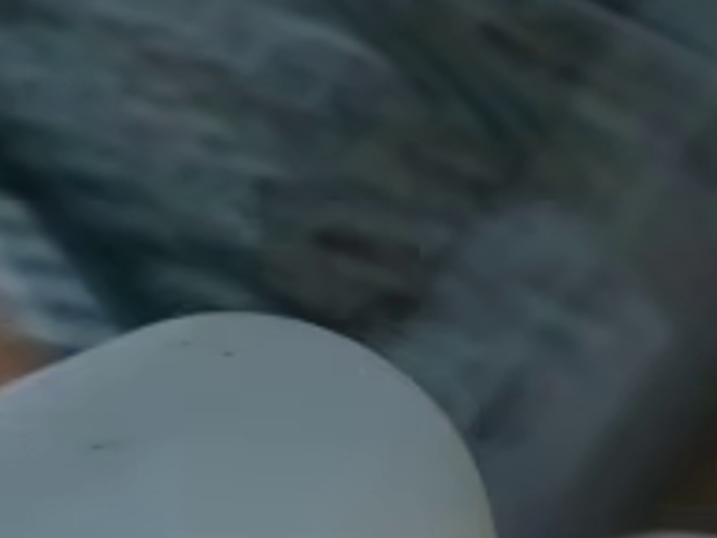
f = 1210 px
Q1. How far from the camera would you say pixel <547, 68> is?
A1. ~438 mm

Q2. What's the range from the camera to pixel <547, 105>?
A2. ~431 mm

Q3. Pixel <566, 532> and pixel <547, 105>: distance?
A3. ~160 mm

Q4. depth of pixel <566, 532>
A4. ~344 mm

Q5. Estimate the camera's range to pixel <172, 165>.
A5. ~547 mm

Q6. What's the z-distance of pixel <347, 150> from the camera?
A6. ~482 mm

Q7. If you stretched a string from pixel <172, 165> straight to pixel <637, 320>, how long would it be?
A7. ~279 mm

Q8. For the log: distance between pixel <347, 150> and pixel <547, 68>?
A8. ~88 mm

